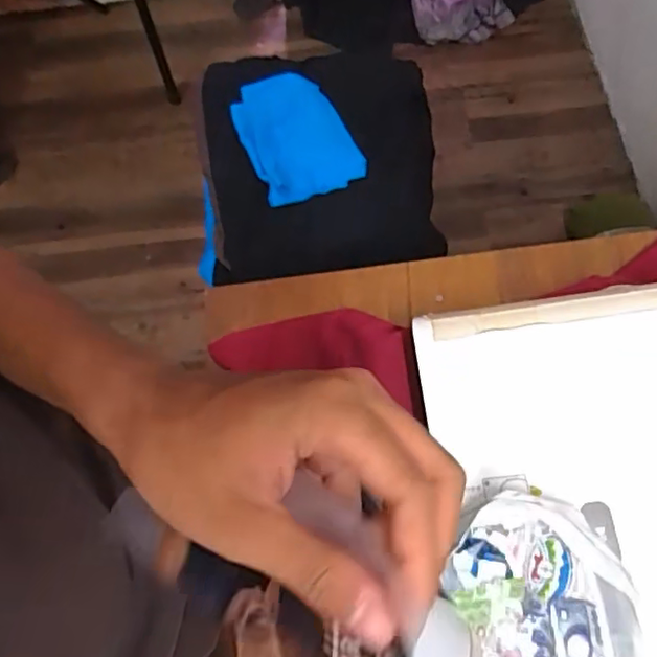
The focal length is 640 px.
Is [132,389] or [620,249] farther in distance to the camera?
[620,249]

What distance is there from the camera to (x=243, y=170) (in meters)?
1.066

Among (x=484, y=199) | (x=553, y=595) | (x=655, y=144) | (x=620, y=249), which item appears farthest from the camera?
(x=655, y=144)

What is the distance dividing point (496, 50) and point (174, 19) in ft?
3.328

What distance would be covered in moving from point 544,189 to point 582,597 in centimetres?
139.2

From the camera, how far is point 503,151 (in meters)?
1.739

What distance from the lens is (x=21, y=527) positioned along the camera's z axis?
29.1 centimetres

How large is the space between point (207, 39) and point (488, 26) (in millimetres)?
873

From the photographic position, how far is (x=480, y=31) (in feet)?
6.177

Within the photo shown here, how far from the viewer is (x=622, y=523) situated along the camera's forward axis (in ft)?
1.764

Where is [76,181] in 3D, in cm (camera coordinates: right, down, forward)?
(-70.8, -41.8, 181.7)

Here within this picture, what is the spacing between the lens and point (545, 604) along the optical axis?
0.487 meters

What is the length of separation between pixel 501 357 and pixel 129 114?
1615 mm

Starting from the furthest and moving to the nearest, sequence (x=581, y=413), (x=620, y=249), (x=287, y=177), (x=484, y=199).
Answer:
(x=484, y=199), (x=287, y=177), (x=620, y=249), (x=581, y=413)

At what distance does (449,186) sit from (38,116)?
1.235 meters

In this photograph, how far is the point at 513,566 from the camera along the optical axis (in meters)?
0.501

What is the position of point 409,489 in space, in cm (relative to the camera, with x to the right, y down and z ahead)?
(2.7, 5.3, 21.9)

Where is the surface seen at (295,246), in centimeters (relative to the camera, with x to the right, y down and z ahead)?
(-5.3, -13.5, 103.9)

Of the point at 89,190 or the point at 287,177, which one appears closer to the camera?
the point at 287,177

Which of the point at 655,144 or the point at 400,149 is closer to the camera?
the point at 400,149

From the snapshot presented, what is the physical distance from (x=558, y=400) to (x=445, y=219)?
119.6 cm

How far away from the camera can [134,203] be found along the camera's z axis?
69.11 inches

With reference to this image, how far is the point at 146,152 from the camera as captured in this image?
1.800 m
